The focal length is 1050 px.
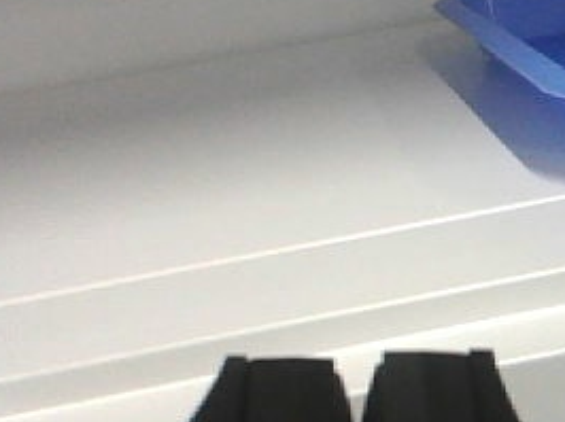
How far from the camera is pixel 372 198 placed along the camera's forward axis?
0.363 m

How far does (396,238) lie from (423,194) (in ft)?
0.125

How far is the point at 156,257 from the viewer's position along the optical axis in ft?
1.141

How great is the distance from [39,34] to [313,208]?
1.161 ft

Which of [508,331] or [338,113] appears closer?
[508,331]

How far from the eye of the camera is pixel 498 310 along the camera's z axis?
0.895 ft

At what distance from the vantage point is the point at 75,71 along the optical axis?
671 millimetres

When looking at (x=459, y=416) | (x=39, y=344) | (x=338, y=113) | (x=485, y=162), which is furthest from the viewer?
(x=338, y=113)

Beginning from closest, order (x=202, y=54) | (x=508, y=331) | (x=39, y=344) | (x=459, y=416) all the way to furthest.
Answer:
1. (x=459, y=416)
2. (x=508, y=331)
3. (x=39, y=344)
4. (x=202, y=54)

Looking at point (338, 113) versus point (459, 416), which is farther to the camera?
point (338, 113)

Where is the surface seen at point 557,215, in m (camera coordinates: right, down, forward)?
(0.084, 0.001, 0.316)

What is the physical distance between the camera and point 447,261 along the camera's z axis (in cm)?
30.0

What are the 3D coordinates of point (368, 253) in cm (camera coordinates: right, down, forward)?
(2.6, 1.3, 31.8)

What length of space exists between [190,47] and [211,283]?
37.4cm

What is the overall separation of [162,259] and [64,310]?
3.8cm

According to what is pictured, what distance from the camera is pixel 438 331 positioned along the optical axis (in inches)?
10.43

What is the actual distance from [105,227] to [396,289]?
0.138 meters

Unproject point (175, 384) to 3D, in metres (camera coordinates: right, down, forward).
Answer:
(-0.027, 0.043, 0.268)

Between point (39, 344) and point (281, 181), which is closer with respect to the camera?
point (39, 344)

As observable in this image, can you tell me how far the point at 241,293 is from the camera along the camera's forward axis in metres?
0.308

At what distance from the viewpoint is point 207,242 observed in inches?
13.88

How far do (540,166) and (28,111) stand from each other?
1.142 ft

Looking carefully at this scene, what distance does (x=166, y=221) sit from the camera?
38.3 cm
